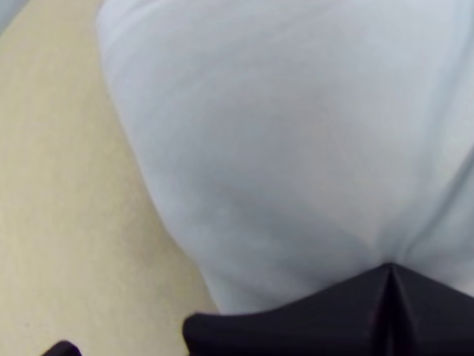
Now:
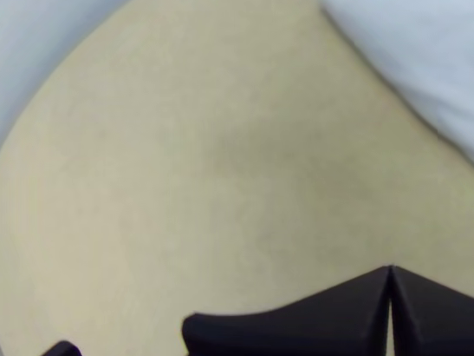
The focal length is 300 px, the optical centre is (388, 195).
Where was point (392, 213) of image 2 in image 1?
out of view
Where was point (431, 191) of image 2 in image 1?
hidden
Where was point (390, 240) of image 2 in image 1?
out of view
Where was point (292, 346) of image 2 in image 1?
on the gripper
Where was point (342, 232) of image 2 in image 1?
out of view
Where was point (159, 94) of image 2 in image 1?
out of view
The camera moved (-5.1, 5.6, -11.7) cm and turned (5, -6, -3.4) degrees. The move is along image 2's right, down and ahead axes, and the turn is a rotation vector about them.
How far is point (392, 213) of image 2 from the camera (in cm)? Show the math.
In image 1: out of view, so can't triangulate
Depth by eye ≈ 20.3 cm
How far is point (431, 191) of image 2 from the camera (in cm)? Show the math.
In image 1: hidden, so can't triangulate
Depth by eye ≈ 21.3 cm
